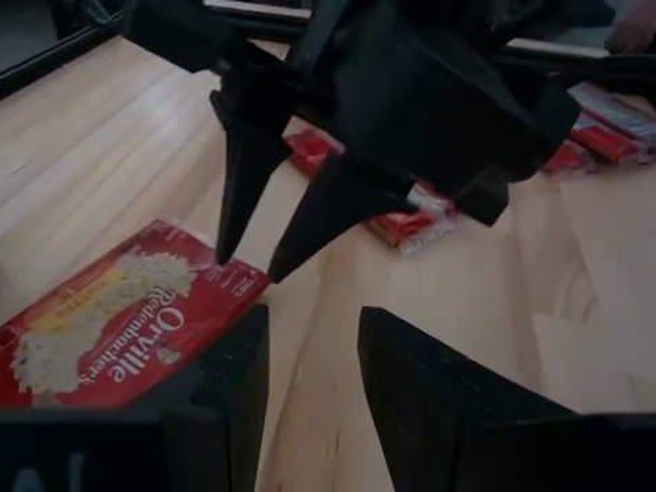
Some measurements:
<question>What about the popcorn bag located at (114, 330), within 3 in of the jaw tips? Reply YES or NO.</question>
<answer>NO</answer>
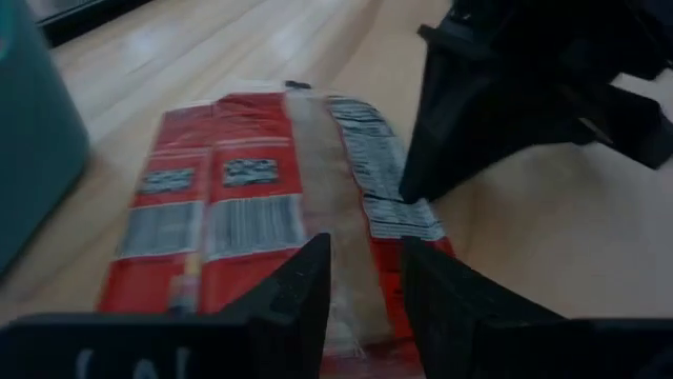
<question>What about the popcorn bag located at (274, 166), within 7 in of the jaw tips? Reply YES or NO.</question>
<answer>YES</answer>
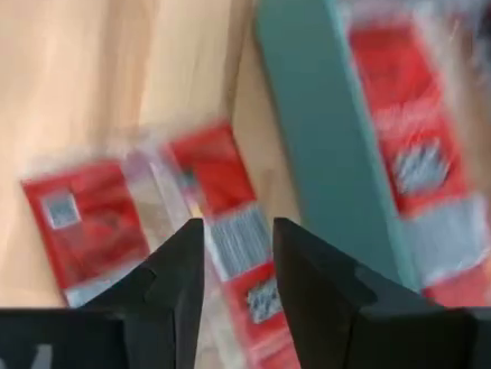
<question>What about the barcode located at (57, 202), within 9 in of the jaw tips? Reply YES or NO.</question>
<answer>YES</answer>
